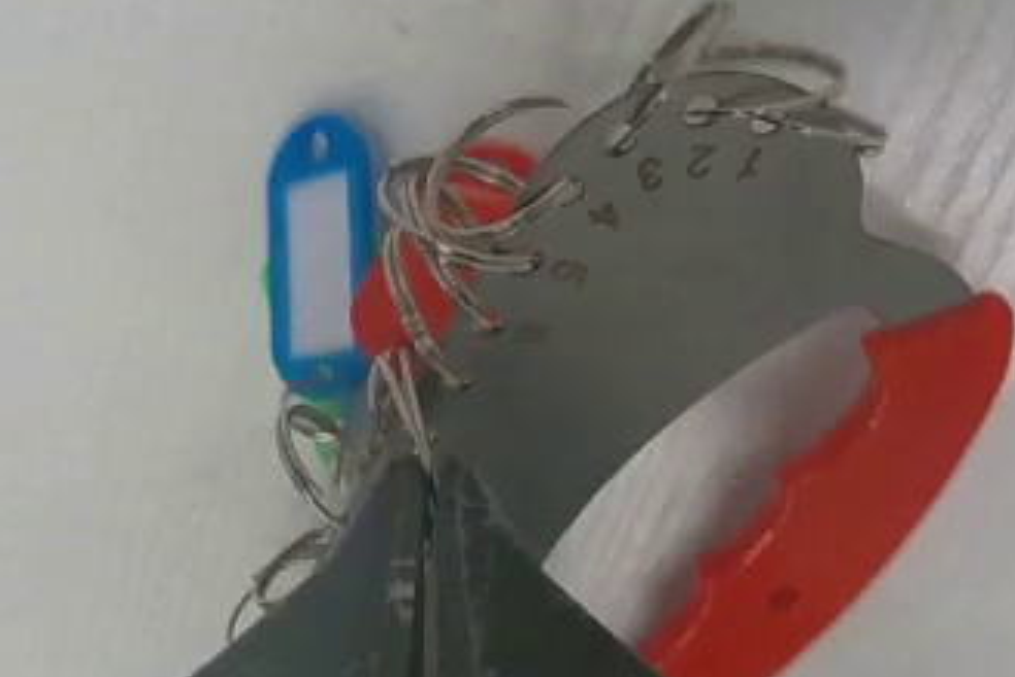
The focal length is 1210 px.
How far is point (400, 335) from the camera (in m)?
0.161
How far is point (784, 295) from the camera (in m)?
0.169
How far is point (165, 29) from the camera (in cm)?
21.2
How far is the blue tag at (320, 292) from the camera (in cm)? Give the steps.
Real size: about 4.7 cm
Opposite edges: (320, 115), (320, 394)
Size in the image = 394 - 115 = 279 px
Distance from the camera = focal length * real size / size in the image = 1210 * 4.7 / 279 = 20.4 cm
